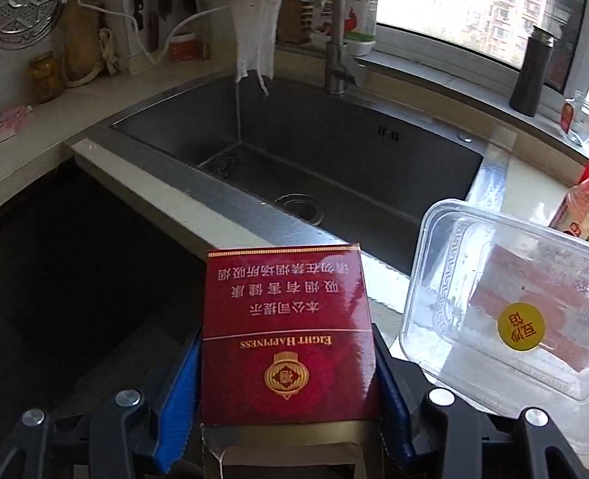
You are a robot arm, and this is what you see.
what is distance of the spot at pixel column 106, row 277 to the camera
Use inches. 31 in
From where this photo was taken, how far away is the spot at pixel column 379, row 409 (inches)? 3 in
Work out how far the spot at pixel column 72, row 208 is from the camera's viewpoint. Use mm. 611 mm
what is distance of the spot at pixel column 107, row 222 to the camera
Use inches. 28 in
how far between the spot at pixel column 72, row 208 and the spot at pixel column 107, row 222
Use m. 0.11 m
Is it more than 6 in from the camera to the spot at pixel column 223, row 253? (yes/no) no
